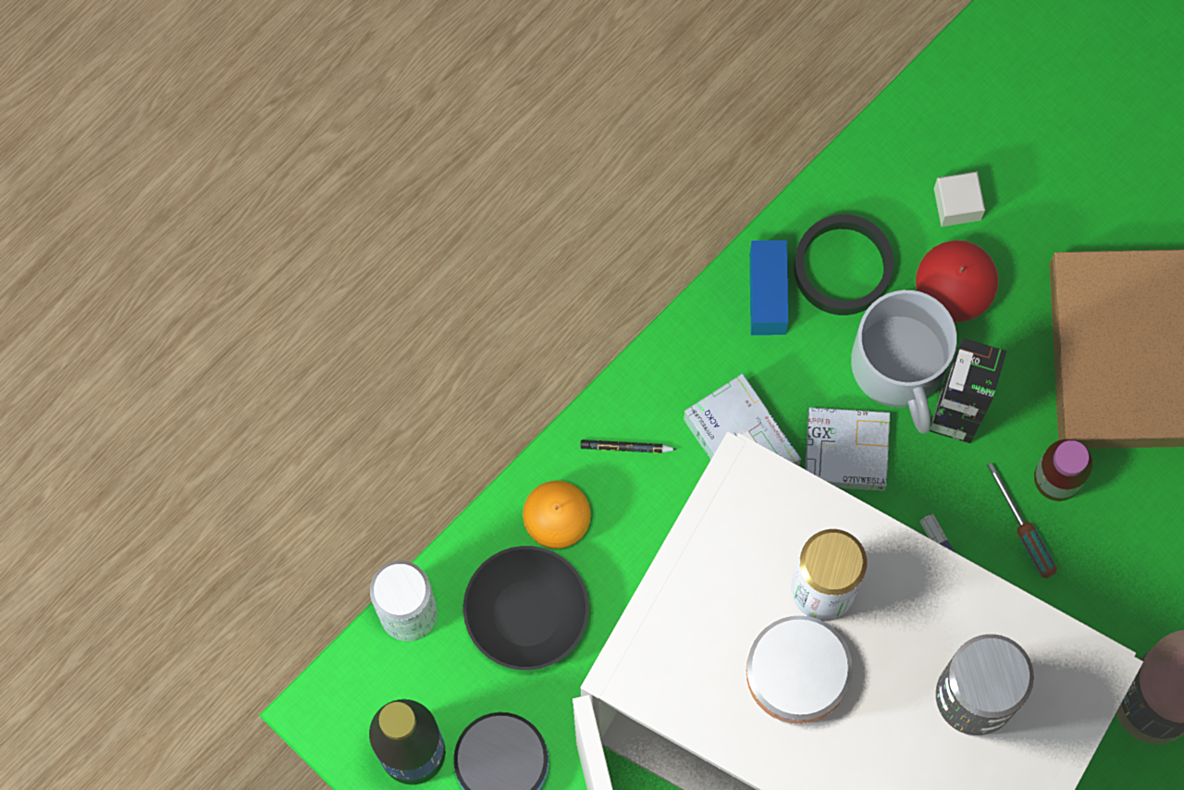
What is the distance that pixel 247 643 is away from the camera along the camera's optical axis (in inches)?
150.75

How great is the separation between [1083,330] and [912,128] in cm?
25.9

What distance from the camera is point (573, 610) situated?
304.3 centimetres

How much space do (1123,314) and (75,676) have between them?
1.374m

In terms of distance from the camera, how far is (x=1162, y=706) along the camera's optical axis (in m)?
2.847

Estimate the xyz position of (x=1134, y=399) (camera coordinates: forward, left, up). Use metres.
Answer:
(3.054, -0.497, -0.004)

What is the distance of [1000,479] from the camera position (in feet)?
10.072

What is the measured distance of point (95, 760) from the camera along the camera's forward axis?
3.800 meters

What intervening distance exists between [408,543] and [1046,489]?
1023 mm

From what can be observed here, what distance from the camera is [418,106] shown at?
3970 mm

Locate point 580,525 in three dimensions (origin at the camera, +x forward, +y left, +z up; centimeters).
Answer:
(302.8, 1.0, -11.9)

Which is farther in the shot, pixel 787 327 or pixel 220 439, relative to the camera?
pixel 220 439

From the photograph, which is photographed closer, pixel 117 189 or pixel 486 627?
pixel 486 627

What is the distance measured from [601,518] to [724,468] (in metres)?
0.336

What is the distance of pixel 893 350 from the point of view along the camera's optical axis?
310.5 cm

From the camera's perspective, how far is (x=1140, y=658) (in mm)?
2948

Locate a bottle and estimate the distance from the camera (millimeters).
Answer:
(407,741), 2838 millimeters

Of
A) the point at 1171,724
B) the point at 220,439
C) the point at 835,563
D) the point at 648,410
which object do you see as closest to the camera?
the point at 835,563
